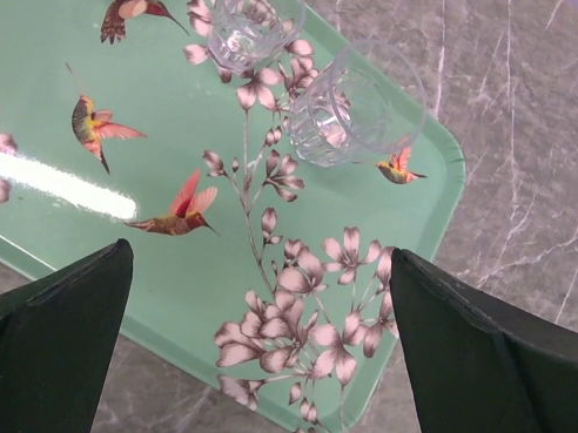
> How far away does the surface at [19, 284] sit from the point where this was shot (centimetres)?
The distance from the camera to the surface at [19, 284] is 30.0 centimetres.
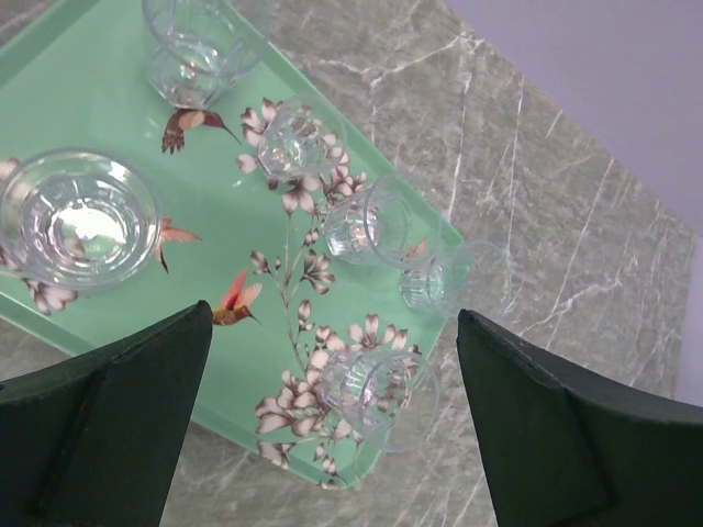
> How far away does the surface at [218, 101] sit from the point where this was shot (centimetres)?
The distance from the camera to the surface at [218, 101] is 37.8 centimetres.
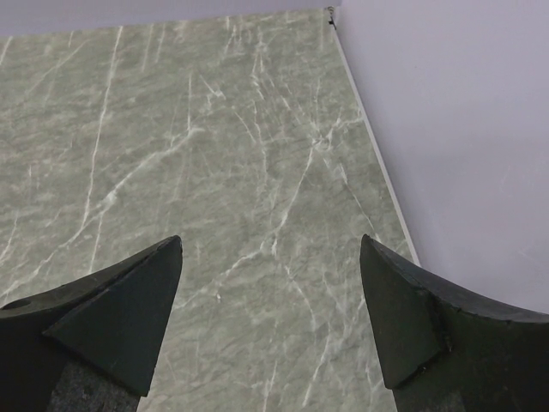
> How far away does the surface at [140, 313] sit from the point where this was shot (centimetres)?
The distance from the camera to the surface at [140, 313] is 10.6 centimetres.
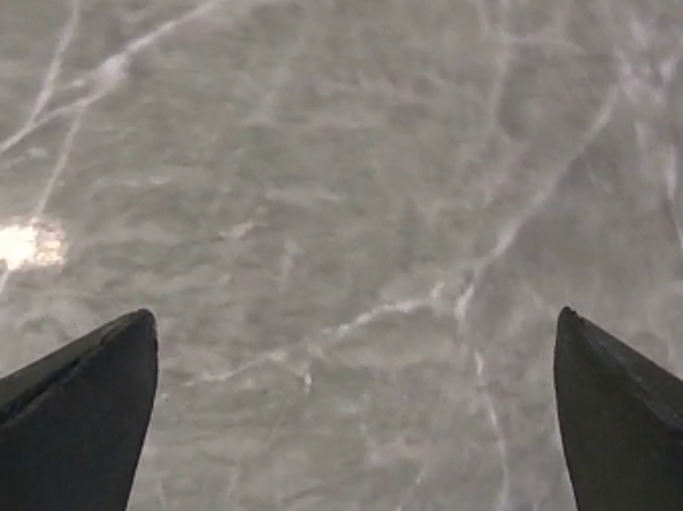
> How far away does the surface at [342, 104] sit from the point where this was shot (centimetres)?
The distance from the camera to the surface at [342, 104] is 42.0 centimetres.
